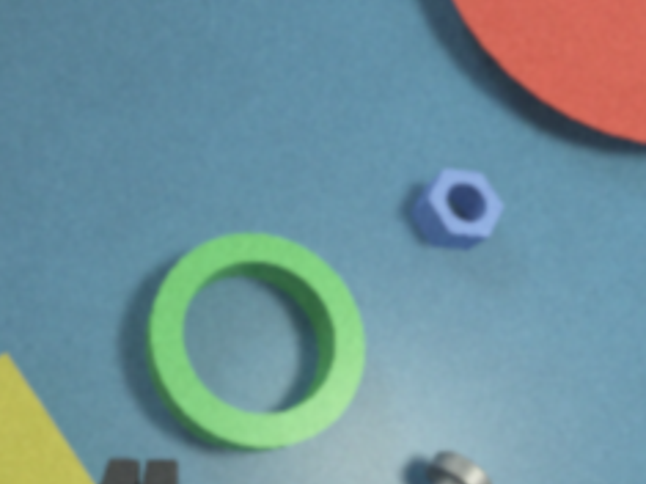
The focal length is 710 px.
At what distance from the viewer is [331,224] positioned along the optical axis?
401 mm

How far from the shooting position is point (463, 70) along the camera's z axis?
477mm

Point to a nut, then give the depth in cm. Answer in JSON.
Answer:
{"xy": [471, 204], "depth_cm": 42.8}

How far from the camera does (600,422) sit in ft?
1.356

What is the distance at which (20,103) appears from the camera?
0.362 m

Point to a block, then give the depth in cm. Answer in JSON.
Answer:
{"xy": [12, 452], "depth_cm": 26.7}

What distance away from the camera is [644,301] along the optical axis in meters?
0.455

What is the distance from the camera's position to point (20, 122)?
35.8 centimetres
